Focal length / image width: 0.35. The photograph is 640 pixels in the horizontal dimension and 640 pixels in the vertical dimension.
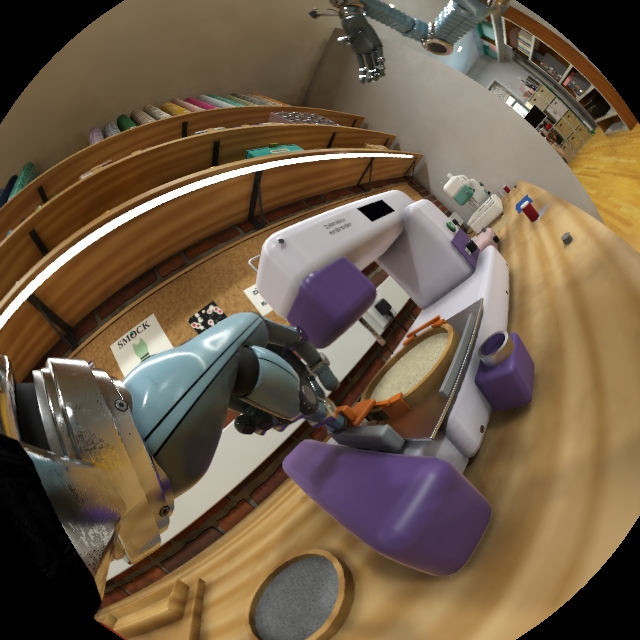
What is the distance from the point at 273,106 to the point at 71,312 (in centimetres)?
124.8

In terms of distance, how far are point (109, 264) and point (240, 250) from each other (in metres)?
0.361

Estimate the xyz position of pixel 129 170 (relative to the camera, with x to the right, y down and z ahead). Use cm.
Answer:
(-54.5, -42.8, 37.8)

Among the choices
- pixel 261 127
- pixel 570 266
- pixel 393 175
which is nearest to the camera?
pixel 570 266

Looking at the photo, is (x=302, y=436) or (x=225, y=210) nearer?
(x=302, y=436)

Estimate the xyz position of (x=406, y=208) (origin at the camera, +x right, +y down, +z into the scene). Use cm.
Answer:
(14.5, -18.7, 32.8)

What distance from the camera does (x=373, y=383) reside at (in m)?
0.265

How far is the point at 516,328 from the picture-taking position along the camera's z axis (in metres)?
0.212

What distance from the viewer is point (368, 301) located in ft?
0.754

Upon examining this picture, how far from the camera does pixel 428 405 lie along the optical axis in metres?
0.146

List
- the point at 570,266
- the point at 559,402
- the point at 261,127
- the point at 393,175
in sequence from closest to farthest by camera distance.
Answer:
the point at 559,402, the point at 570,266, the point at 261,127, the point at 393,175

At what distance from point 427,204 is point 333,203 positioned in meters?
0.566

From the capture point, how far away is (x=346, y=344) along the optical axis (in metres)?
0.543

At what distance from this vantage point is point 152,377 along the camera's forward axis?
0.053 metres

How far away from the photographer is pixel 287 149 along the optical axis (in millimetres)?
570

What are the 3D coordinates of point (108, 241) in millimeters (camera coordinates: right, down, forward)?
(-450, -167, 309)

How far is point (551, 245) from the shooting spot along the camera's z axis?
0.744 ft

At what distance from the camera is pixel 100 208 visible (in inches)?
14.97

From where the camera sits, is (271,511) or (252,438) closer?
(271,511)

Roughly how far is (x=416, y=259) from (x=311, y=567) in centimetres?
45.8

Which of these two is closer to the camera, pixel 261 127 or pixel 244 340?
pixel 244 340

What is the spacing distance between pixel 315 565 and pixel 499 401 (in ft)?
0.756

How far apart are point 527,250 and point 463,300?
26.0 centimetres
